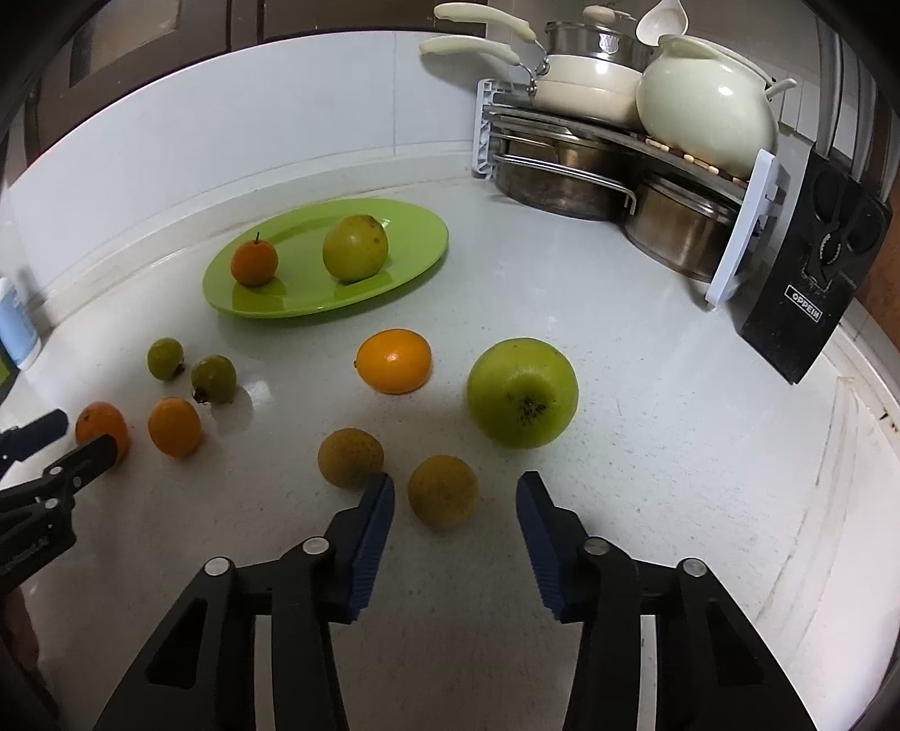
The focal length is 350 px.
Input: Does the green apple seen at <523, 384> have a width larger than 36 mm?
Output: yes
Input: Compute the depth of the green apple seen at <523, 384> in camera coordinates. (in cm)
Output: 13.5 cm
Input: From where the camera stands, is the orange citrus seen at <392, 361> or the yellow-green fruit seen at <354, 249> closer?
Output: the orange citrus
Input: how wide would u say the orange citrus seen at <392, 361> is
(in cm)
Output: 3.8 cm
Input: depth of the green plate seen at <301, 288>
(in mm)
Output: 240 mm
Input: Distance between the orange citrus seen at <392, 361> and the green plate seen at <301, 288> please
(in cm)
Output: 13.3 cm
